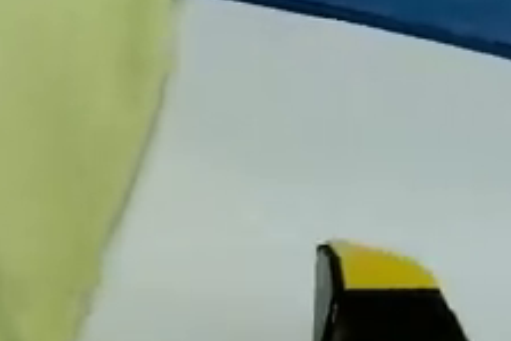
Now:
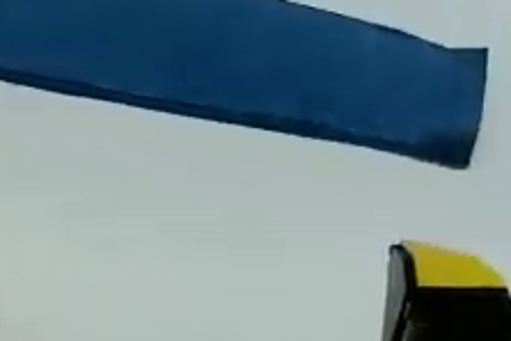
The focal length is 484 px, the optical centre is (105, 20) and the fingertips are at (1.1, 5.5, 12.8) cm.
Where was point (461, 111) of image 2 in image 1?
out of view
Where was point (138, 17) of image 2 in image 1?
out of view
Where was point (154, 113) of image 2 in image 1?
[401, 37]
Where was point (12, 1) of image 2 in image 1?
out of view
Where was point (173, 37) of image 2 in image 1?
out of view
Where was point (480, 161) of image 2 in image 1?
out of view
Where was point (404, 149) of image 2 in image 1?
out of view
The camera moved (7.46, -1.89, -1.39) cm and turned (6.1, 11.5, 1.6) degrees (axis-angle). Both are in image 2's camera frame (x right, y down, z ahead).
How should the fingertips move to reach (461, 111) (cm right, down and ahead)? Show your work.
In image 1: out of view, so can't triangulate
Estimated depth ≈ 19.1 cm
Right of the camera ≈ 17.8 cm
Down from the camera ≈ 4.5 cm
Offset = (right, down, depth) - fingertips = (17.8, 4.5, 19.1) - (1.1, 5.5, 12.8) = (16.7, -1.0, 6.3) cm
Would the fingertips close on that exact spot? no
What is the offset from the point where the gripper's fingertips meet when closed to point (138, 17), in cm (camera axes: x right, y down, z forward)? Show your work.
In image 1: out of view, so can't triangulate
Estimated depth ≈ 30.3 cm
Right of the camera = (x - centre x) × depth / focal length = (138 - 105) × 30.3 / 484 = 2.1 cm
Down from the camera = (y - centre y) × depth / focal length = (17 - 20) × 30.3 / 484 = -0.2 cm
Offset = (right, down, depth) - fingertips = (2.1, -0.2, 30.3) - (1.1, 5.5, 12.8) = (1.0, -5.7, 17.5) cm
Would the fingertips close on that exact spot? no
